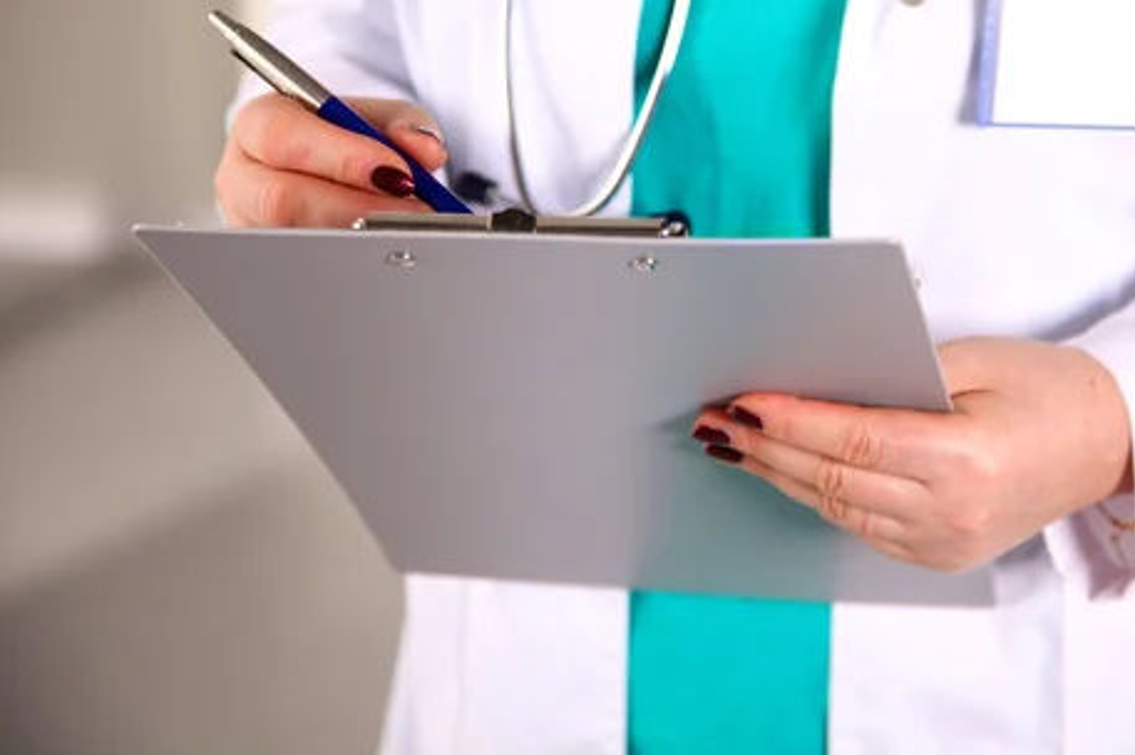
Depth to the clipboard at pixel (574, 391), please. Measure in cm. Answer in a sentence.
Looking through the camera, the clipboard at pixel (574, 391) is about 65.0 cm away.
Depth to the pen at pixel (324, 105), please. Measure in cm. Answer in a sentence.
Looking through the camera, the pen at pixel (324, 105) is about 67.6 cm away.
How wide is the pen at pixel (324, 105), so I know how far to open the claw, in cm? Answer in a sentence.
Width-wise, the pen at pixel (324, 105) comes in at 0.8 cm.
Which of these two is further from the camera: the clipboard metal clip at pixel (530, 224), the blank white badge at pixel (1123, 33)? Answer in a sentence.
In terms of distance to the camera, between the clipboard metal clip at pixel (530, 224) and the blank white badge at pixel (1123, 33) the larger belongs to the blank white badge.
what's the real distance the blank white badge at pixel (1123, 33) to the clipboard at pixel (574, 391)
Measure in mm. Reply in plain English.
Straight-line distance, the blank white badge at pixel (1123, 33) to the clipboard at pixel (574, 391): 238 mm.
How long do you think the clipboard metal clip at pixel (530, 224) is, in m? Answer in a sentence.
Along its longest axis, the clipboard metal clip at pixel (530, 224) measures 0.096 m.
